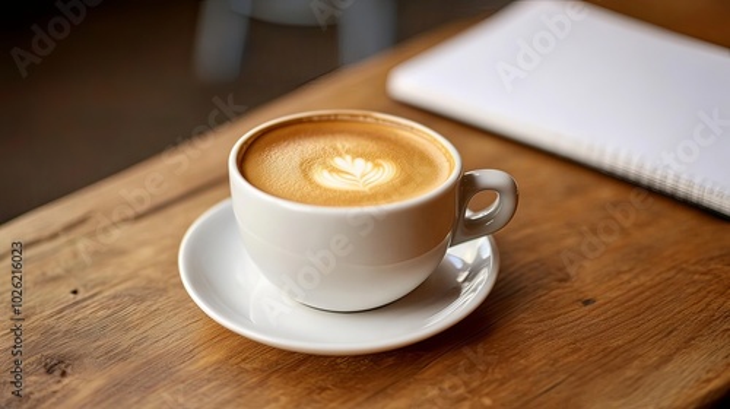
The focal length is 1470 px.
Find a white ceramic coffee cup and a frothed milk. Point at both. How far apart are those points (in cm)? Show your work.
White ceramic coffee cup: pixel (362, 232), depth ≈ 62.9 cm
Frothed milk: pixel (345, 161), depth ≈ 67.2 cm
Gap in the image plane ≈ 3.3 cm
Depth gap = 67.2 − 62.9 = 4.3 cm
Straight-line distance = √(gap in the image plane² + depth gap²) = √(3.3² + 4.3²) = 5.4 cm
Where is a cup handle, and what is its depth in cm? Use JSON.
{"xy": [488, 213], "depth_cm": 68.3}
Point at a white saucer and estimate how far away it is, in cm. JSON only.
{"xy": [324, 329], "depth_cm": 65.0}
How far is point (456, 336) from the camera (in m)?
0.657
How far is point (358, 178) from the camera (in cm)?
65.6
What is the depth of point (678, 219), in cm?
74.9
